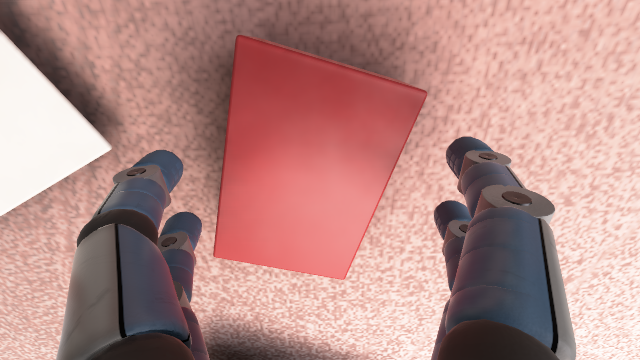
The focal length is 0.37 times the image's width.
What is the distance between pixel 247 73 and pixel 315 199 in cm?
7.3

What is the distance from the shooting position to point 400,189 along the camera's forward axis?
0.637 feet

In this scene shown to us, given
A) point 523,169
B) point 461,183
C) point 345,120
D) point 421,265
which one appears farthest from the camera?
point 421,265

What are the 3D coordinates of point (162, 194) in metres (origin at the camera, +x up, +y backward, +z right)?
(-0.006, -0.098, -0.061)

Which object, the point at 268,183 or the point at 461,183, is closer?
the point at 461,183

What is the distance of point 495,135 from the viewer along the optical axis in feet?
0.576

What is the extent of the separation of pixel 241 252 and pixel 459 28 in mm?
187

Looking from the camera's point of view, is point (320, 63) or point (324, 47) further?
point (324, 47)

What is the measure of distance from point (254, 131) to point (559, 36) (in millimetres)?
184

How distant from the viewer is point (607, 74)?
0.158 m

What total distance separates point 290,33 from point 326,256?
5.37 inches

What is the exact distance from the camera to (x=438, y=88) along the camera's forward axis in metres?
0.160

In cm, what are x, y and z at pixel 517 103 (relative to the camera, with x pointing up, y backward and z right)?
(5.0, -16.6, 12.9)

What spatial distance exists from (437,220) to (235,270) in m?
0.179

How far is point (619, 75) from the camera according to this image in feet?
0.521

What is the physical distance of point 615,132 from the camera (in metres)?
0.176

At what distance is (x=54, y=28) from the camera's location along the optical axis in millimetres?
141

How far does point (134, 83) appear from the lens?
0.155 meters

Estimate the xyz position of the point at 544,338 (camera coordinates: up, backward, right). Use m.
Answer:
(-0.025, -0.040, 0.035)

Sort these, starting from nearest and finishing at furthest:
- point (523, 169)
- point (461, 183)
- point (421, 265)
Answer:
point (461, 183) → point (523, 169) → point (421, 265)

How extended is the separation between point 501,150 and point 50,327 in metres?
0.453

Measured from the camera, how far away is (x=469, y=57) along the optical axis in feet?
0.499

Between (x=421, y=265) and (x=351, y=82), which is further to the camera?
(x=421, y=265)
